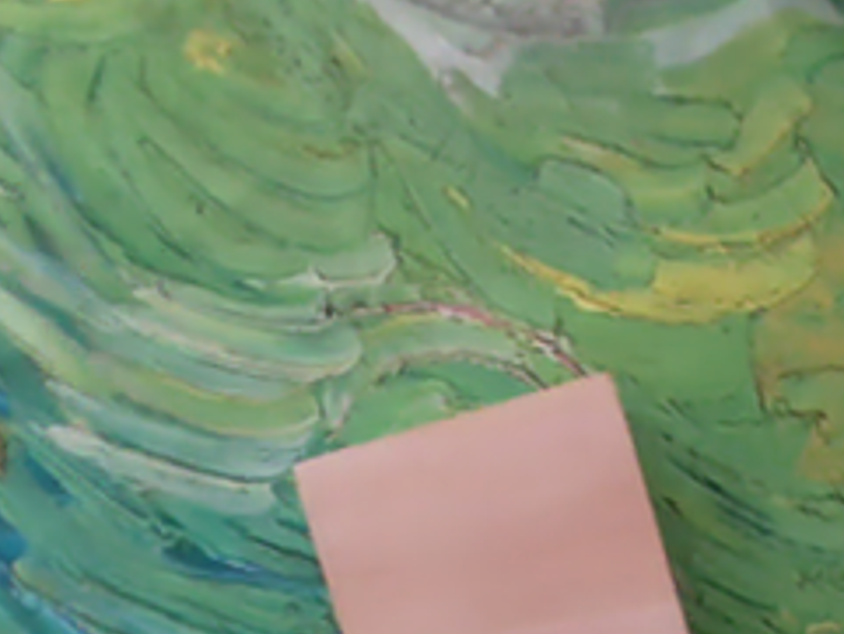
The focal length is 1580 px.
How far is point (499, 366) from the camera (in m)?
0.34
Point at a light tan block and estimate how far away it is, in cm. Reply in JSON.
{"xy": [481, 523], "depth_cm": 28.4}
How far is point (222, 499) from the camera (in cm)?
34.1
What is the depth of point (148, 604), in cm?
34.1
